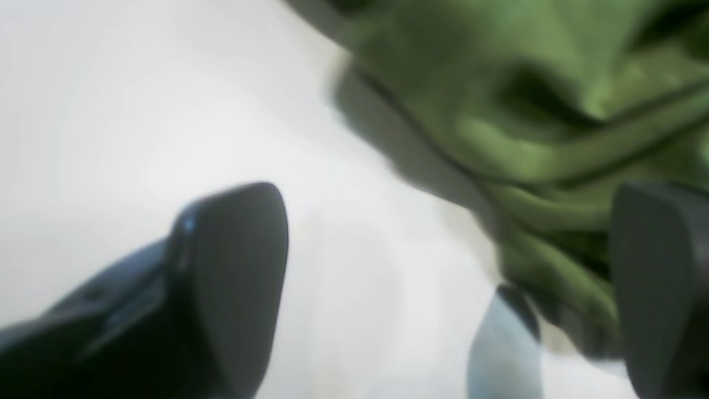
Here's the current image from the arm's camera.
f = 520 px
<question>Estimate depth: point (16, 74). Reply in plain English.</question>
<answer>The z-distance from the camera to point (16, 74) is 5.3 inches.</answer>
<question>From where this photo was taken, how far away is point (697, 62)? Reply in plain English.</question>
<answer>In camera coordinates, point (697, 62) has a depth of 4.8 inches.</answer>
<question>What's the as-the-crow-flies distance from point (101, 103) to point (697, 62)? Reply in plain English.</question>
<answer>The 3D distance between point (101, 103) and point (697, 62) comes to 5.8 inches.</answer>
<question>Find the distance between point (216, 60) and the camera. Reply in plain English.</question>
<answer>The distance from the camera to point (216, 60) is 5.8 inches.</answer>
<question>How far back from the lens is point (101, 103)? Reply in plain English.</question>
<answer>Point (101, 103) sits 5.4 inches from the camera.</answer>
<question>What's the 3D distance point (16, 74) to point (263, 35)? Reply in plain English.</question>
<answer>The distance of point (16, 74) from point (263, 35) is about 2.2 inches.</answer>
